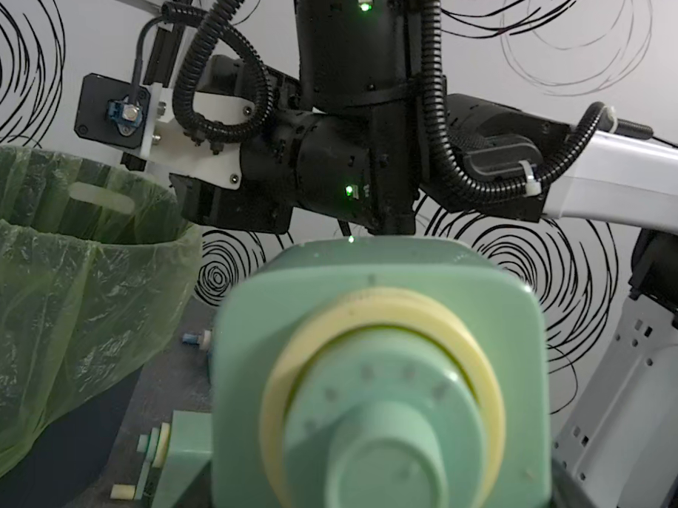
The point at x=237, y=181 — depth?
Answer: 31.4 cm
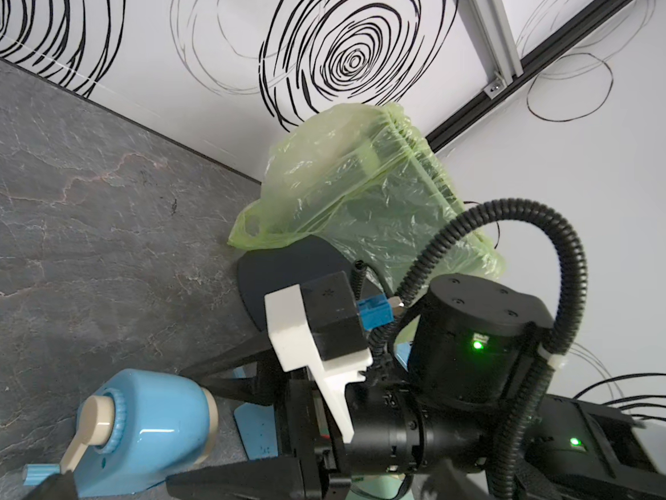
The point at x=64, y=388 — depth?
Answer: 23.7 cm
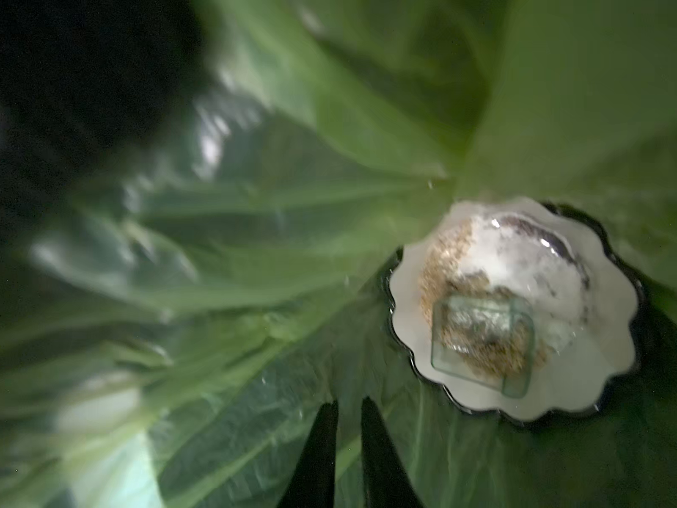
The point at x=279, y=441 — depth?
Answer: 15.0 cm
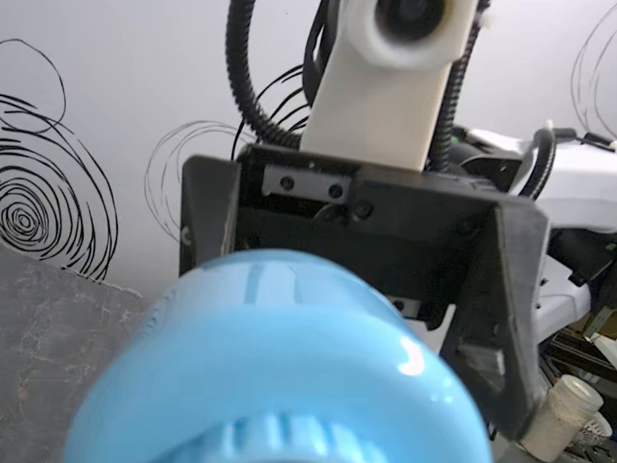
The point at x=535, y=172 — depth?
Answer: 35.0 cm
